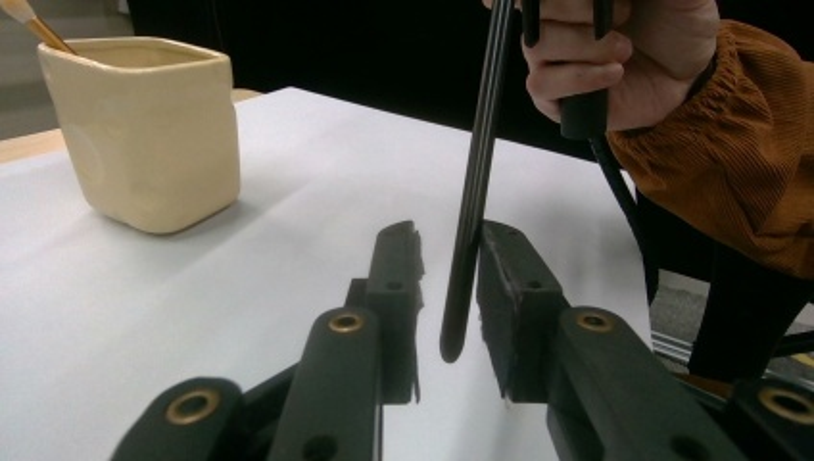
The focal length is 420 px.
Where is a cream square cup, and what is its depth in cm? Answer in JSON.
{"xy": [139, 91], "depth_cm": 22.5}
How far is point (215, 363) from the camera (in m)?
0.20
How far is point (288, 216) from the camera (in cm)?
32.5
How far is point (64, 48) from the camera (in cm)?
23.7
